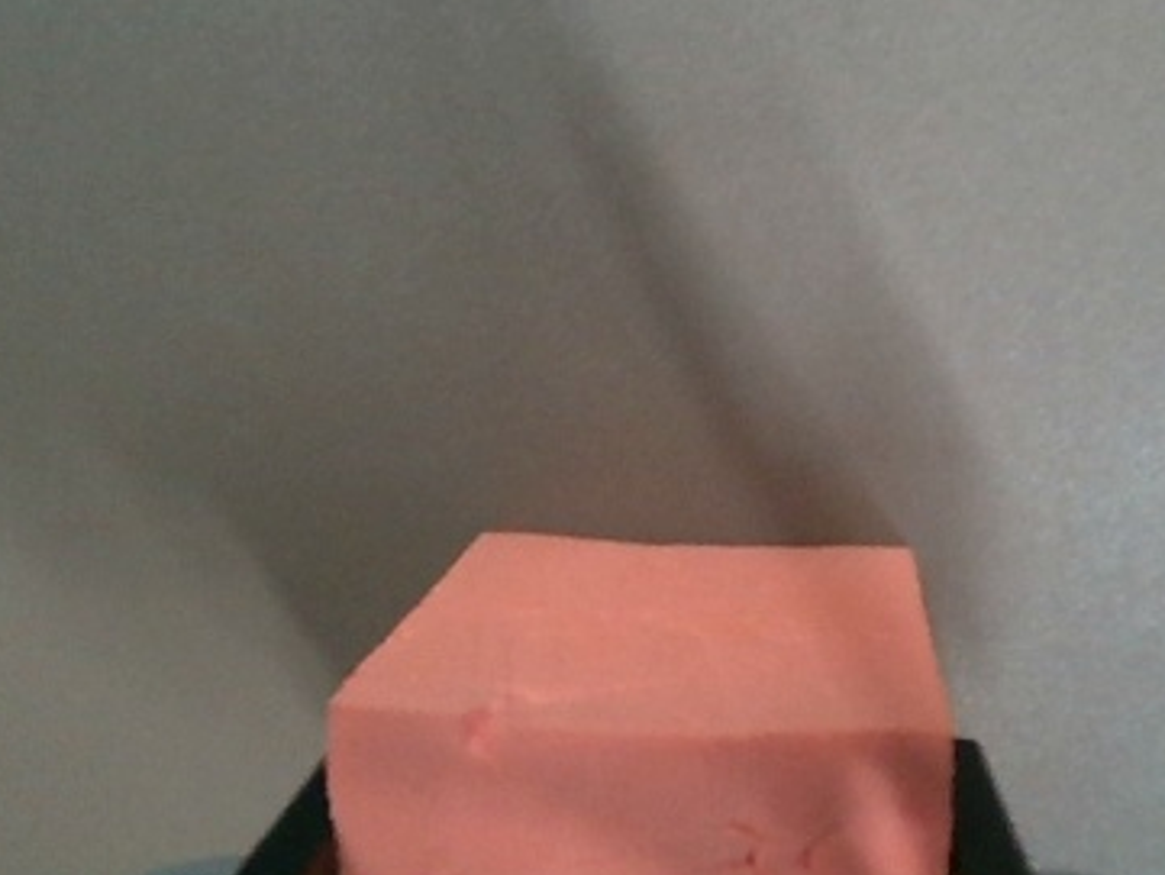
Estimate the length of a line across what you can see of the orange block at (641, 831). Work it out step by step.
Actual span: about 6.1 cm
Endpoints: (337, 831), (947, 831)
Span in the image = 947 - 337 = 610 px
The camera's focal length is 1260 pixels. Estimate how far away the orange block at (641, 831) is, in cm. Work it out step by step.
Depth = focal length * actual span / span in the image = 1260 * 6.1 / 610 = 12.6 cm
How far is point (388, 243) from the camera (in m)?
0.169
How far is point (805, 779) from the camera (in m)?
0.123
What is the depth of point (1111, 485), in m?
0.167
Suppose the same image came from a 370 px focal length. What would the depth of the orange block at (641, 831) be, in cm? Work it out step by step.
Depth = focal length * actual span / span in the image = 370 * 6.1 / 610 = 3.7 cm
